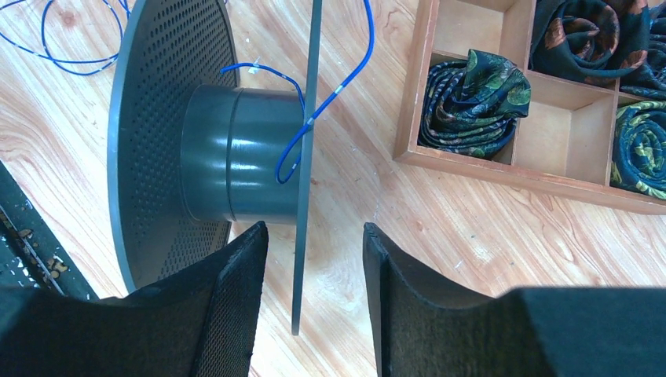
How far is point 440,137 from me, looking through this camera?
The estimated depth of point 440,137 from the camera is 276 mm.
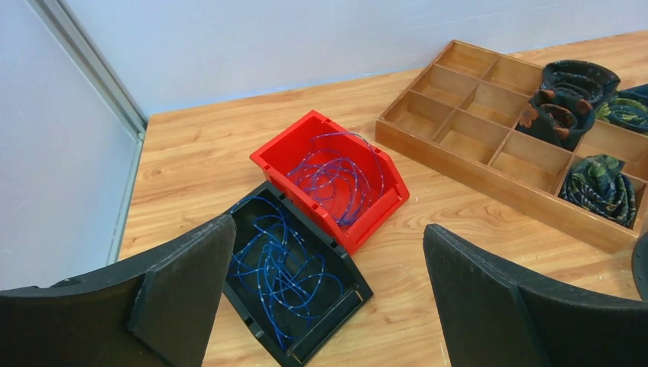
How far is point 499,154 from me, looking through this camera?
The estimated depth of point 499,154 from the camera is 500 mm.
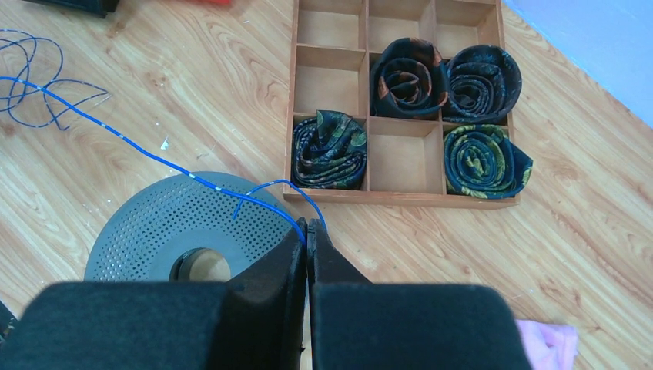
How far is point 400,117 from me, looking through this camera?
The estimated depth of point 400,117 from the camera is 365 mm.
